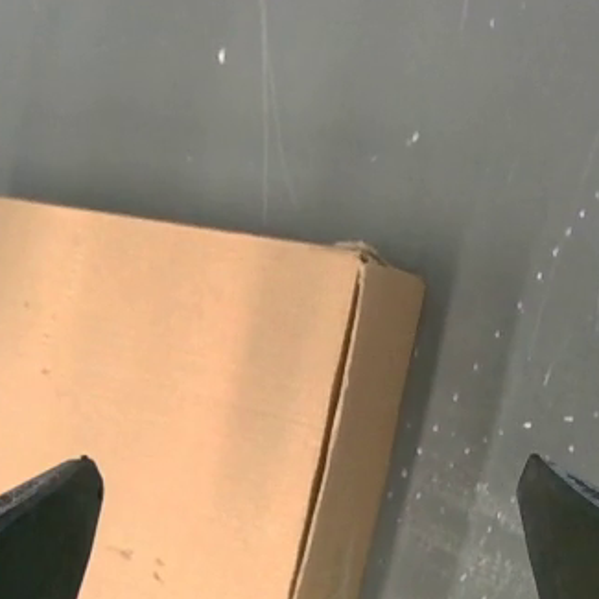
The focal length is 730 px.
The box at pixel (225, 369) sideways from the fingers: how far?
A: right 0.034 m
B: left 0.034 m
Answer: B
So how far away from us is the box in this picture?
A: 0.276 m
B: 0.133 m
Answer: A
